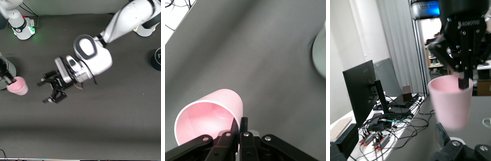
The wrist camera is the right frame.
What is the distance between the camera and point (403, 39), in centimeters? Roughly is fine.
235cm
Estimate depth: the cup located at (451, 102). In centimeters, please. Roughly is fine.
25cm
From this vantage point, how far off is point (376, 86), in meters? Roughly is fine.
0.90m
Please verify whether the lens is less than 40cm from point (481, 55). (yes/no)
Yes
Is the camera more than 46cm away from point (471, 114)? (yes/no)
Yes
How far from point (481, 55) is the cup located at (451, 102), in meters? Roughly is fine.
0.11m
